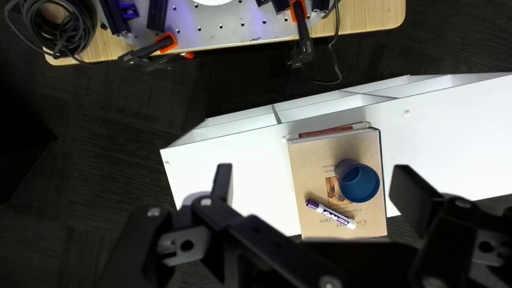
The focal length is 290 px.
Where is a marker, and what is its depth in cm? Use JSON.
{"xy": [344, 220], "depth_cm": 63.8}
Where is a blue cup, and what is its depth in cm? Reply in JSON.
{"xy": [358, 176], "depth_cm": 62.7}
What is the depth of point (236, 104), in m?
1.315
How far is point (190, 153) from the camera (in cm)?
72.8
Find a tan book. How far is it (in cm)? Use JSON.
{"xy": [315, 154], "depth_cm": 62.6}
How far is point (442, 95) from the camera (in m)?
0.691
